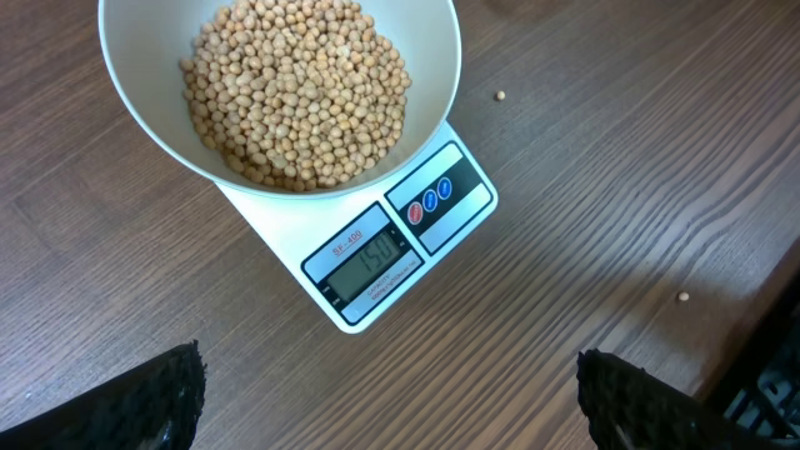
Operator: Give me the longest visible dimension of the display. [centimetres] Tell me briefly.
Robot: Tip to tip, the display measures about 5.0 cm.
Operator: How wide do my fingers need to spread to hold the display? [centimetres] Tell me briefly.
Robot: The width across the display works out to 2.0 cm.
